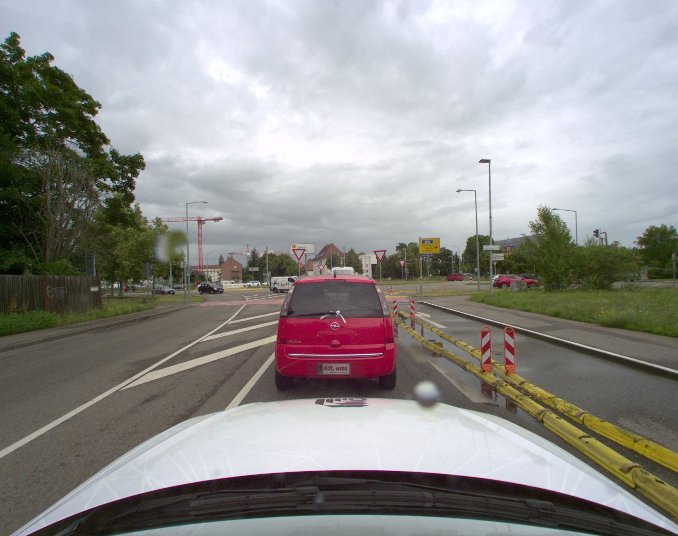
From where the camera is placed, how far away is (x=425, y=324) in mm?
10162

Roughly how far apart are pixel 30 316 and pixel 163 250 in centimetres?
2303

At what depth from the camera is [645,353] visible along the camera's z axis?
18.6 ft

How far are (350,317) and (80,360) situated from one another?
6.40 m

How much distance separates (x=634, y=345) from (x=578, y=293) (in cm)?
1453

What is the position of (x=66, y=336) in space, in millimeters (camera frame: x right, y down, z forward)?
(-9106, 2253, 10406)

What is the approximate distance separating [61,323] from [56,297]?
140 centimetres

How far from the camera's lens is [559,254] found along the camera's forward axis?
21.7 m

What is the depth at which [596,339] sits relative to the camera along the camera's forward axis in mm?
6943

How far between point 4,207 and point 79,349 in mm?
12323

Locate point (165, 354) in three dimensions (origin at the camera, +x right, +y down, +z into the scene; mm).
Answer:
(-3846, 1893, 6896)

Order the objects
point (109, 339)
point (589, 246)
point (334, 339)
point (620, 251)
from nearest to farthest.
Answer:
point (334, 339) < point (109, 339) < point (620, 251) < point (589, 246)

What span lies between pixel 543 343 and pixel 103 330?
1413 centimetres

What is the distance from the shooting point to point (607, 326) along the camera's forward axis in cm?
833

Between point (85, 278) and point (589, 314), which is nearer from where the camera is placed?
point (589, 314)

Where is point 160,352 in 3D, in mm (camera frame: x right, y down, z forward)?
(-4073, 1909, 7124)

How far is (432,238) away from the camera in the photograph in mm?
23385

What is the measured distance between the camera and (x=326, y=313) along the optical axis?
13.0ft

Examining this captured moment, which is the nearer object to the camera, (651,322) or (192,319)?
(651,322)

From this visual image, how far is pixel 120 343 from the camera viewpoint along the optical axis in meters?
8.66

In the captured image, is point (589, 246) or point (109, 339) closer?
point (109, 339)

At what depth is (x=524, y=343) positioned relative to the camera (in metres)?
7.28

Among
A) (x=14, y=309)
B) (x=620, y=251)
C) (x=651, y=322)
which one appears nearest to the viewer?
(x=651, y=322)
